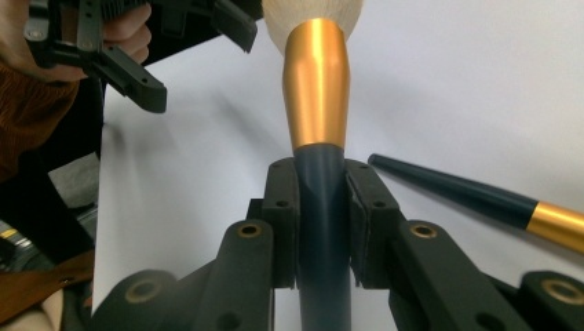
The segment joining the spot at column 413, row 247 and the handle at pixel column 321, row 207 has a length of 2.5 cm.
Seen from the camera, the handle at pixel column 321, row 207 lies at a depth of 7.9 cm.
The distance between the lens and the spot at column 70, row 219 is 44.8 cm.
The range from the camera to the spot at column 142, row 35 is 22.7 cm.
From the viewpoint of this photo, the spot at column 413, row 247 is 6.1 cm away.
